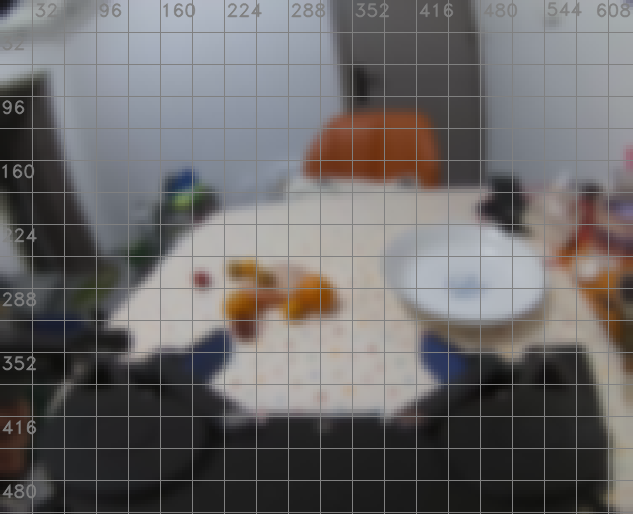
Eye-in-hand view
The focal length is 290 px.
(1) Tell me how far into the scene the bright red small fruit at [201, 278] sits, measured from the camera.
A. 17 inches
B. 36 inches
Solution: A. 17 inches
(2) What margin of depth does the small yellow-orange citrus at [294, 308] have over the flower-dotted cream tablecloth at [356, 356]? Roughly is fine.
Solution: 2 inches
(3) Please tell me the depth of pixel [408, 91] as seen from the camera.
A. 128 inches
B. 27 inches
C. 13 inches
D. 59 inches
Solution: D. 59 inches
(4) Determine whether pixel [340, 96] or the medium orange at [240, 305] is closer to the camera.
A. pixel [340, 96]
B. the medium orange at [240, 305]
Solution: B. the medium orange at [240, 305]
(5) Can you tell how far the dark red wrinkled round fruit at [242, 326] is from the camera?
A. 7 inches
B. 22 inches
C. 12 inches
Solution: C. 12 inches
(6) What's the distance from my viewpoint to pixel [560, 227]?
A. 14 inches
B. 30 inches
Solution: A. 14 inches
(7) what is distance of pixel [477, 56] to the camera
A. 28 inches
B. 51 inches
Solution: B. 51 inches
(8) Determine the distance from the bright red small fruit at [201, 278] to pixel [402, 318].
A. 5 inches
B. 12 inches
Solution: B. 12 inches
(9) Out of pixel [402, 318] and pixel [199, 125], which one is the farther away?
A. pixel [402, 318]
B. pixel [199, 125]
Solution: B. pixel [199, 125]
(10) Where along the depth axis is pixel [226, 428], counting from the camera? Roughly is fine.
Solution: 2 inches
